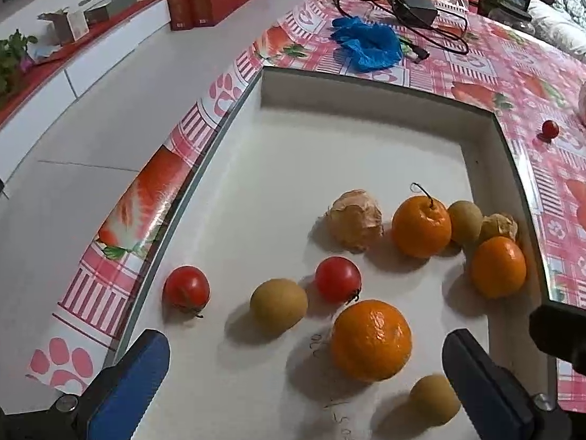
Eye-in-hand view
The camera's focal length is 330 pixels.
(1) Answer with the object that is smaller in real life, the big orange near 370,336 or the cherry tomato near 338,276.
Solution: The cherry tomato
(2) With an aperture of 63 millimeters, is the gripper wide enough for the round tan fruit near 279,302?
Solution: Yes
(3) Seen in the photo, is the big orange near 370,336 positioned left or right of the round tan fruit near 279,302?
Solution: Right
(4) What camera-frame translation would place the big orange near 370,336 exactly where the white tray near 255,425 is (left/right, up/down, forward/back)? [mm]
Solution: 51 millimeters to the left, then 48 millimeters down, then 7 millimeters forward
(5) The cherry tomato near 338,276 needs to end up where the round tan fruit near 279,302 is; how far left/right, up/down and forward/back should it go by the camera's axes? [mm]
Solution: 28 millimeters to the left, then 11 millimeters down, then 10 millimeters back
